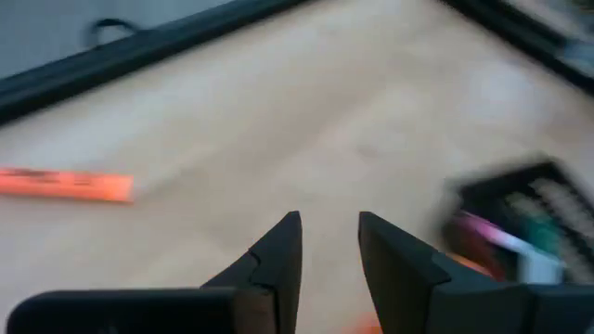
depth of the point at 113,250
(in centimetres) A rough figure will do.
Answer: 20 centimetres.
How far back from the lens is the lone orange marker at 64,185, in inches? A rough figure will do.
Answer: 8 inches.
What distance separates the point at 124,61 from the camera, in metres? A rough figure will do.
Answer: 0.28 metres.
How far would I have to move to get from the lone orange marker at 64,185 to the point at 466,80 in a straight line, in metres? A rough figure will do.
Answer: 0.42 metres.
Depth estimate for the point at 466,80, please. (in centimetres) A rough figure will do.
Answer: 37 centimetres.
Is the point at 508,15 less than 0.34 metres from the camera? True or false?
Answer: False.
